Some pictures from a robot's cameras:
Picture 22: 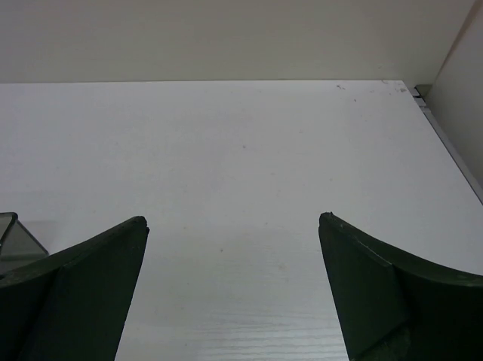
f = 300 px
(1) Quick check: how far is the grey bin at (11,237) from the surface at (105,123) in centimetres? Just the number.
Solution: 22.3
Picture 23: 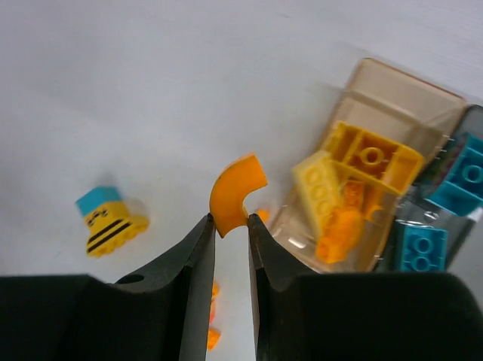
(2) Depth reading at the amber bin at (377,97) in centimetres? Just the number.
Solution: 27.9
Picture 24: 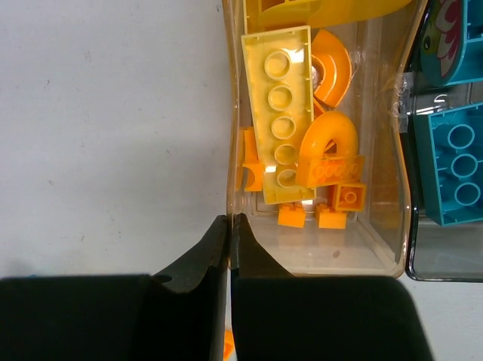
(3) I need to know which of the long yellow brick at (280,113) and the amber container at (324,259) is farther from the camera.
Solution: amber container
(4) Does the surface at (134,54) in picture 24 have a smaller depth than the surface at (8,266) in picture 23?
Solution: yes
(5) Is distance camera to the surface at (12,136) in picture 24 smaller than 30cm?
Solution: yes
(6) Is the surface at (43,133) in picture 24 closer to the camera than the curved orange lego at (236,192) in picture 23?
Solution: no
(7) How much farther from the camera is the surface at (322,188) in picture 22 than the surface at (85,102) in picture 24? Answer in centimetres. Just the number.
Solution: 14.9
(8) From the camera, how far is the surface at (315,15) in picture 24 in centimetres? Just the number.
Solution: 14.7
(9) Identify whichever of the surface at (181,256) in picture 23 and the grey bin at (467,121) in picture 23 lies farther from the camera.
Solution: grey bin at (467,121) in picture 23
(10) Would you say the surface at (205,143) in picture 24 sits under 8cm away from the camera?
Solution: no
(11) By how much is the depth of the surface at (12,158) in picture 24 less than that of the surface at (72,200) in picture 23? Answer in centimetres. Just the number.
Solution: 13.5
